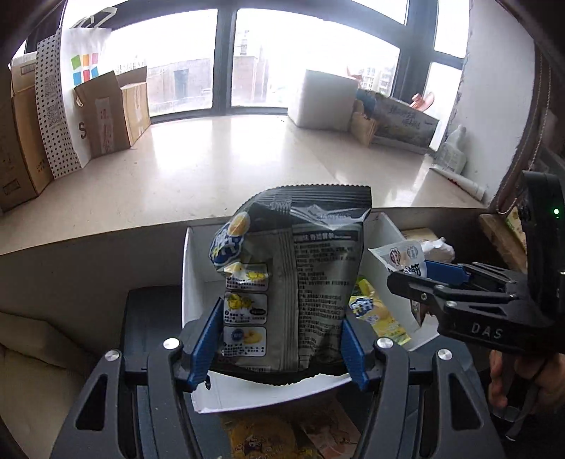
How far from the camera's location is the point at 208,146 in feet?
1.33

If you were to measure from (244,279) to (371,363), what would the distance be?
6.9 centimetres

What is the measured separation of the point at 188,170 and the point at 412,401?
52.0cm

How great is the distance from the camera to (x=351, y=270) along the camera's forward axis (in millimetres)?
99

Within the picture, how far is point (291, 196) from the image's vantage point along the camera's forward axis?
10.2 cm

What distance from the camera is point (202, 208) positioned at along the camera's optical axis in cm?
26.3

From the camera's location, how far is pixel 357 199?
0.10 metres

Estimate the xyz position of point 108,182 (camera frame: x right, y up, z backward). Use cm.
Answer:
(-31.6, 11.6, -29.7)

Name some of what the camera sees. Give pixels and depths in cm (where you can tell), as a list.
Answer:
- yellow packet (378, 314): 25.7 cm
- white box (194, 282)
- clear pouch (405, 255)

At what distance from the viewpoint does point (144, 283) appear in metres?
0.30

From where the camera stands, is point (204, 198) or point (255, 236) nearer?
point (255, 236)

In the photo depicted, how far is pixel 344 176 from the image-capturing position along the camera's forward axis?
36.8 cm

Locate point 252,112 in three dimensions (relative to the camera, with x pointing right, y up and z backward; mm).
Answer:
(-90, 447, -636)

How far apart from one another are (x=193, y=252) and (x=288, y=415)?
9.10 inches

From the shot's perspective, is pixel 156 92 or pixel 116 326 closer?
pixel 116 326

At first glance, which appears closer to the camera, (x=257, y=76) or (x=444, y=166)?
(x=444, y=166)

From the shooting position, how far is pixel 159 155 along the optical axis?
369mm

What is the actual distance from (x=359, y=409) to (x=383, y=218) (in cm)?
28.5
